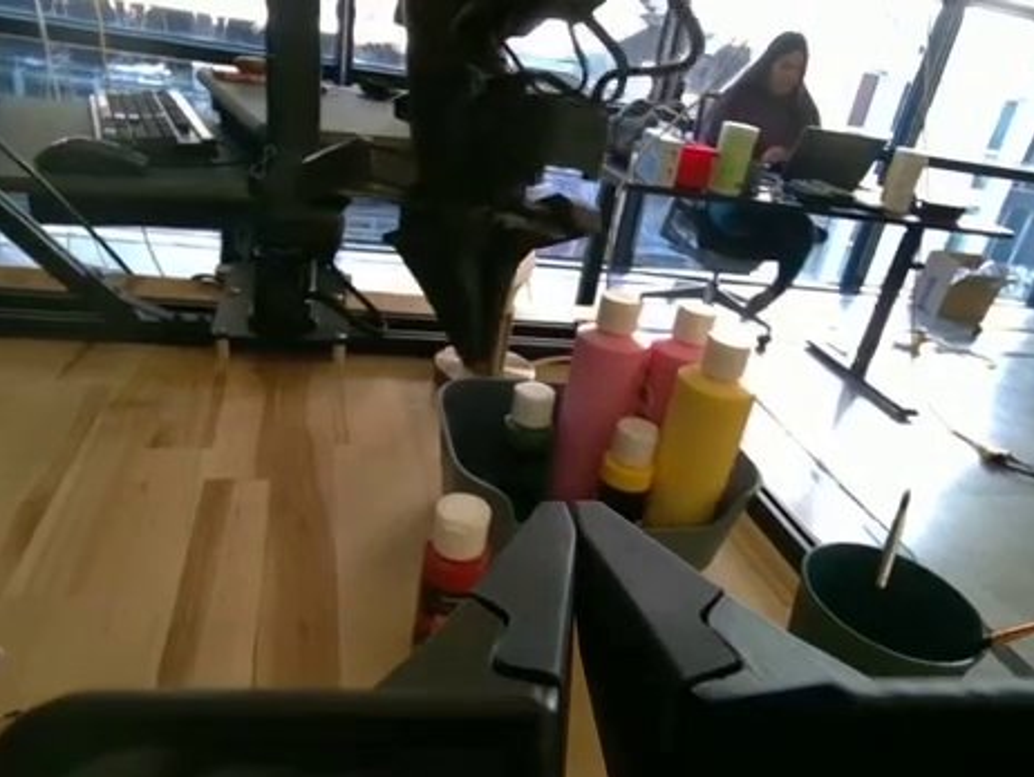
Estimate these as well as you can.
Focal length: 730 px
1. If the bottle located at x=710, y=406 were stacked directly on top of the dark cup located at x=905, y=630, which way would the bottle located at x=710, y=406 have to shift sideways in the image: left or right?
right
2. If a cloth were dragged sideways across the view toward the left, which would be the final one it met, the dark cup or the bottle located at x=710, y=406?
the bottle
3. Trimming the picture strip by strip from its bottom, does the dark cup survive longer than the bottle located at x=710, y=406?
no
